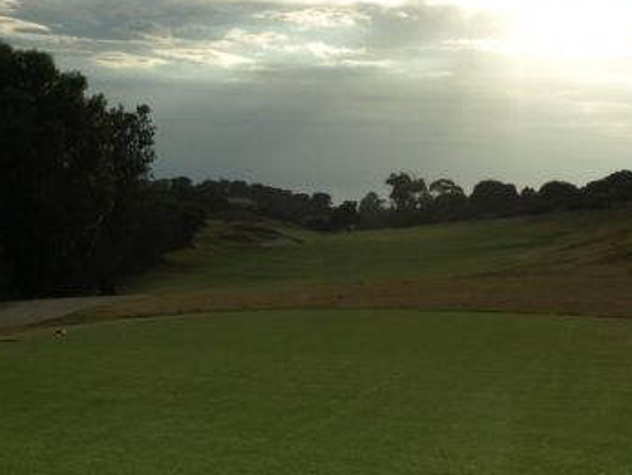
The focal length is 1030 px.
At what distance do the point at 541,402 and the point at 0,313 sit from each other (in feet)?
64.4

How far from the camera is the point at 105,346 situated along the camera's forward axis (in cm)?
1618

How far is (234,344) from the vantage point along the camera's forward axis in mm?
16165

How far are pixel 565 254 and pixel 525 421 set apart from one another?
4304 centimetres

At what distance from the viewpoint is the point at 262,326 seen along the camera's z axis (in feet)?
63.7

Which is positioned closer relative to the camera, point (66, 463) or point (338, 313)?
point (66, 463)

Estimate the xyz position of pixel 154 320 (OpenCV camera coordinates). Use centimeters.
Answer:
(-333, 171, 2144)

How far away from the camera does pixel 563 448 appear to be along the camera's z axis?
8260mm

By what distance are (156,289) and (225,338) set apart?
2982 cm

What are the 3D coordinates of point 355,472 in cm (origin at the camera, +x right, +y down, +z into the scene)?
(29, 170, 748)

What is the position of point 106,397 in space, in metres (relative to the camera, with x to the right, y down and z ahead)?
(-2.19, 1.68, 10.94)

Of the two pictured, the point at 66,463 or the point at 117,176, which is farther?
the point at 117,176

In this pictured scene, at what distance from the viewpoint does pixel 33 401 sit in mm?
10855

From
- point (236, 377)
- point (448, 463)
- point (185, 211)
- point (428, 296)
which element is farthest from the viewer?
point (185, 211)

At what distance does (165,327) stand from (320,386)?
27.5ft

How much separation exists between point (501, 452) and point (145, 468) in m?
2.78

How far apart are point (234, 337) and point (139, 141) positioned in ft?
112

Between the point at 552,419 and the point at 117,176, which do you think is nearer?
the point at 552,419

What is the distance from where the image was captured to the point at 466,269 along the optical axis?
48959 millimetres

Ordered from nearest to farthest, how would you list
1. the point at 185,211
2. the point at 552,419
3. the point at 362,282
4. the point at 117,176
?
the point at 552,419 < the point at 362,282 < the point at 117,176 < the point at 185,211

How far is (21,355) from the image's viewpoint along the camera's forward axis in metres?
14.9

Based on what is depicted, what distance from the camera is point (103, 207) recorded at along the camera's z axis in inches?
1636

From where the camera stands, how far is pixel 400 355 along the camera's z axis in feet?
48.2
